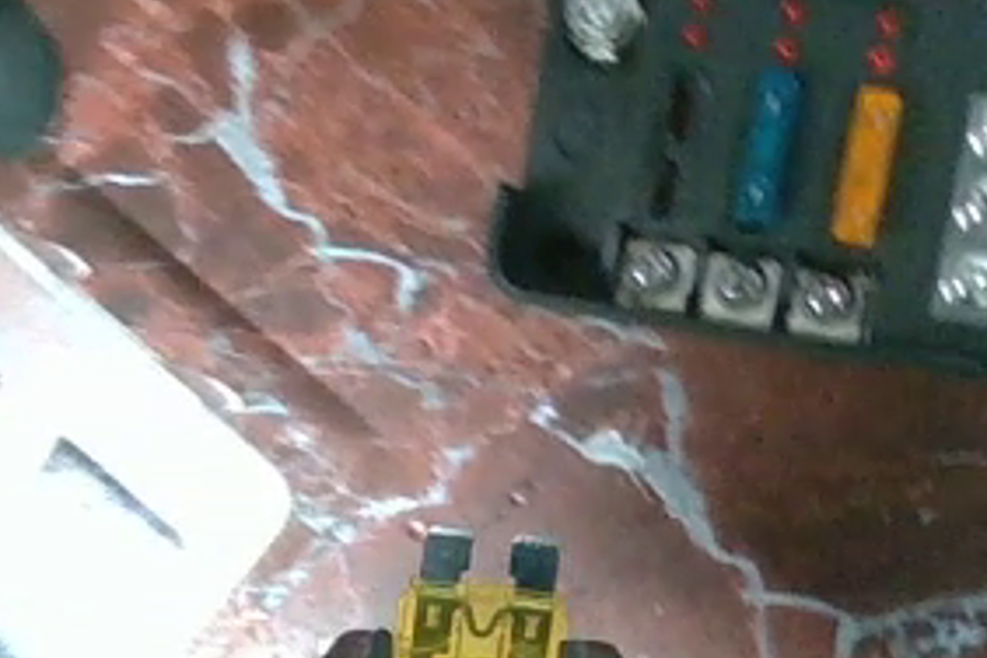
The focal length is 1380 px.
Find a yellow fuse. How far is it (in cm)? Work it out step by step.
Pixel: (869, 162)
Edge pixels: (851, 246), (883, 88)
Apparent size = √((883 − 851)² + (246 − 88)²) = 161 px
Real size ≈ 2.0 cm
Distance = focal length × real size ÷ apparent size = 1380 × 2.0 ÷ 161 = 17.1 cm
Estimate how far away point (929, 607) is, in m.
0.21
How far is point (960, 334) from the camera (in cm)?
18.1
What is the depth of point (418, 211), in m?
0.22
